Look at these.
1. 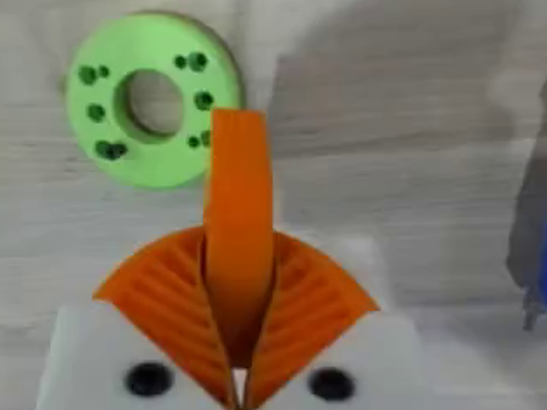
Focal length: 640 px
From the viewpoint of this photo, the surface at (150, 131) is thirteen inches away.
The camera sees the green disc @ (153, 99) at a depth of thirteen inches.
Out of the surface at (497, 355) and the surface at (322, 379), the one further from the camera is the surface at (497, 355).
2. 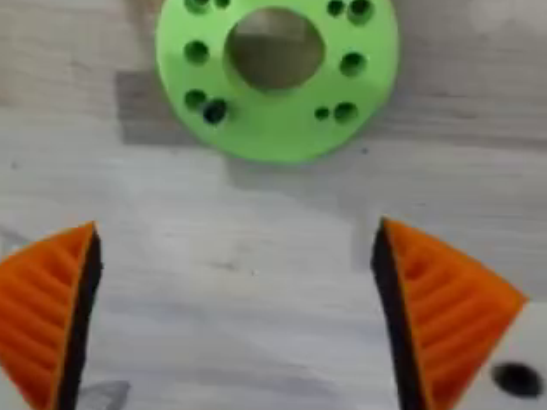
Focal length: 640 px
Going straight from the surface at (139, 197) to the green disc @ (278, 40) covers four inches.
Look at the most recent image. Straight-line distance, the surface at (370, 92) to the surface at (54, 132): six inches.
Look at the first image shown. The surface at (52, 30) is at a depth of thirteen inches.
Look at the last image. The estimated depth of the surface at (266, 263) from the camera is twelve inches.
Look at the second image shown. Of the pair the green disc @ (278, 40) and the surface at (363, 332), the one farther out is the surface at (363, 332).
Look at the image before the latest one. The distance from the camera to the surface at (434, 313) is fourteen inches.
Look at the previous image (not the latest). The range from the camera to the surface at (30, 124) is fourteen inches.
